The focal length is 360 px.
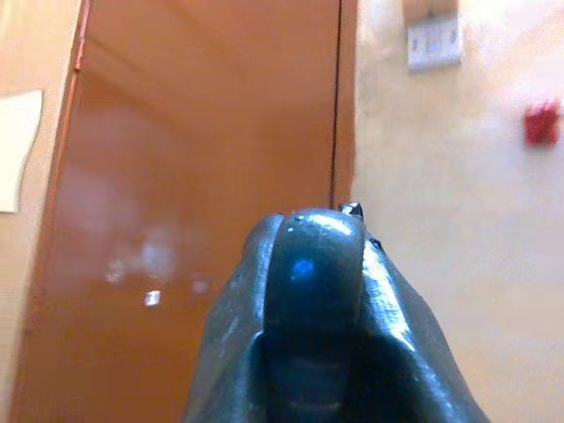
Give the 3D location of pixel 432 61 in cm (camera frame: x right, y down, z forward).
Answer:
(27.0, -26.0, 64.0)

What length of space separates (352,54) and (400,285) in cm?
75.1

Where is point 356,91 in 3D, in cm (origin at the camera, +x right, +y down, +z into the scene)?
(15.0, -23.1, 71.7)

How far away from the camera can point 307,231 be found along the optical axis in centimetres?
6.2

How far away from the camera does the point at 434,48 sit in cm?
64.3

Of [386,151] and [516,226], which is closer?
[516,226]

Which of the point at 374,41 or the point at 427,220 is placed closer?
the point at 427,220

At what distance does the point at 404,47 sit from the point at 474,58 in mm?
129

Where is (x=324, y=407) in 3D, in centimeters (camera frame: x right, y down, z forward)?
(0.7, 3.4, 6.1)

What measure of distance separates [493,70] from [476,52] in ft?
0.152

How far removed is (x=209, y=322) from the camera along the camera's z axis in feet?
0.226

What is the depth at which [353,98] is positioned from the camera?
718 millimetres

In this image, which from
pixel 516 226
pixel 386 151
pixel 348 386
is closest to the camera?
pixel 348 386

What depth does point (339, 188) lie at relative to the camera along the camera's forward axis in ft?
2.225

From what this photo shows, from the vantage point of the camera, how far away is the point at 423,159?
614mm

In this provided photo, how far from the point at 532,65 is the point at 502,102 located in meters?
0.070

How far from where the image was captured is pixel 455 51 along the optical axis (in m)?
0.624

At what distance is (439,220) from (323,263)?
1.911 feet

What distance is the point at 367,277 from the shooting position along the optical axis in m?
0.067

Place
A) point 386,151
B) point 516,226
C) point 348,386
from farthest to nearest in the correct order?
point 386,151, point 516,226, point 348,386

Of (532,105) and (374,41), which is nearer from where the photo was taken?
(532,105)

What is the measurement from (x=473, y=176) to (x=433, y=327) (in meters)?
0.584

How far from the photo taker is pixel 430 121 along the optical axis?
62.1cm
